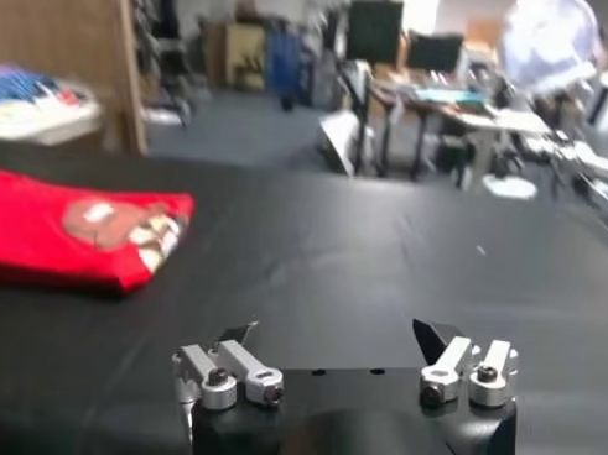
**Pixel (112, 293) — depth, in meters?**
Its depth is about 0.419 meters.

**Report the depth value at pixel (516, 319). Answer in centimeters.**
That's 43.8 centimeters.

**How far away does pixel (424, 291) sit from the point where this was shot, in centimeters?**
48.3 centimeters from the camera.

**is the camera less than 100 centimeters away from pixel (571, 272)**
Yes

